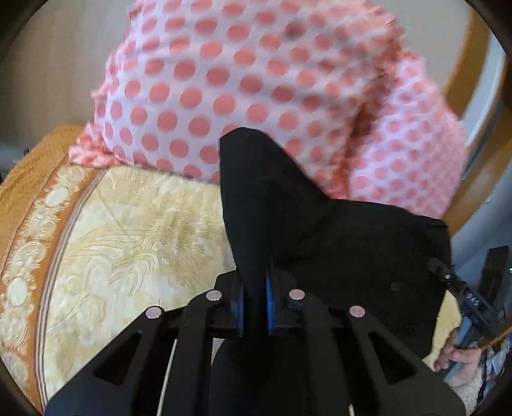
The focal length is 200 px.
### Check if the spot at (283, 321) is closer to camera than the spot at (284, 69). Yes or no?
Yes.

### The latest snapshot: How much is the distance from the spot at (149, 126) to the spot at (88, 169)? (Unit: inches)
The spot at (88, 169) lies at a distance from the spot at (149, 126) of about 5 inches.

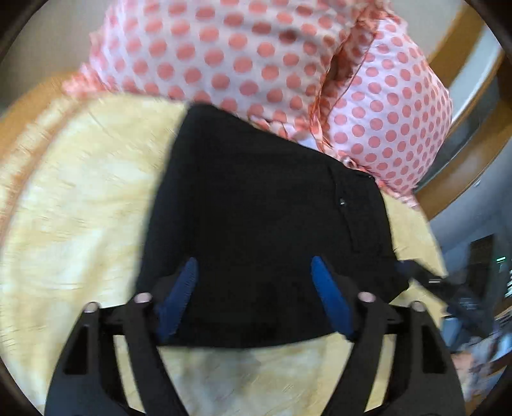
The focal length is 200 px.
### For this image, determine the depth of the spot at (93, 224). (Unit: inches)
The spot at (93, 224) sits 5 inches from the camera.

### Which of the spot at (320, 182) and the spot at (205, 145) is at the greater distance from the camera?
Between the spot at (205, 145) and the spot at (320, 182), the one that lies farther from the camera is the spot at (320, 182).

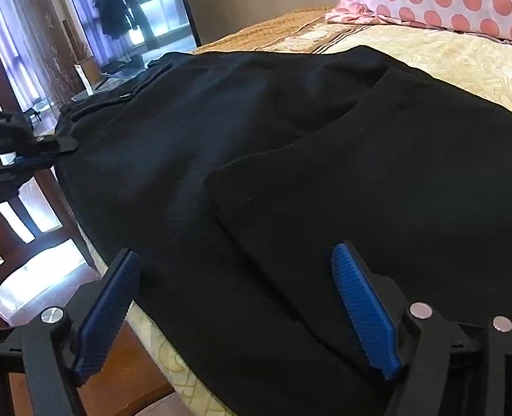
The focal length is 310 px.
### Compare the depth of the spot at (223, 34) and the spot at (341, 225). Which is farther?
Checking the spot at (223, 34) against the spot at (341, 225), the farther from the camera turns out to be the spot at (223, 34).

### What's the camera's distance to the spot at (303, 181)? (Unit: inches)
In camera coordinates, the spot at (303, 181) has a depth of 6 inches.

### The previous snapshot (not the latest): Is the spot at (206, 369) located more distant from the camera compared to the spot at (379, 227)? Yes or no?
No.

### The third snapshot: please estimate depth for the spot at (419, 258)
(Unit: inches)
In camera coordinates, the spot at (419, 258) has a depth of 5 inches.

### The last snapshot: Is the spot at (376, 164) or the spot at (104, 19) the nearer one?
Of the spot at (376, 164) and the spot at (104, 19), the one in front from the camera's view is the spot at (376, 164).

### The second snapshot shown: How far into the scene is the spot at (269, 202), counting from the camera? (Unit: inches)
The distance from the camera to the spot at (269, 202) is 7 inches.

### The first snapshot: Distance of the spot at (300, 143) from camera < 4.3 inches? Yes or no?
No.

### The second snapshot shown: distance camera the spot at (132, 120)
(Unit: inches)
Seen from the camera, the spot at (132, 120) lies at a depth of 8 inches.

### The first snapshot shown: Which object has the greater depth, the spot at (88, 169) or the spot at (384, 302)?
Between the spot at (88, 169) and the spot at (384, 302), the greater distance from the camera belongs to the spot at (88, 169).

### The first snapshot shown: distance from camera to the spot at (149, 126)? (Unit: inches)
The estimated depth of the spot at (149, 126) from the camera is 9 inches.

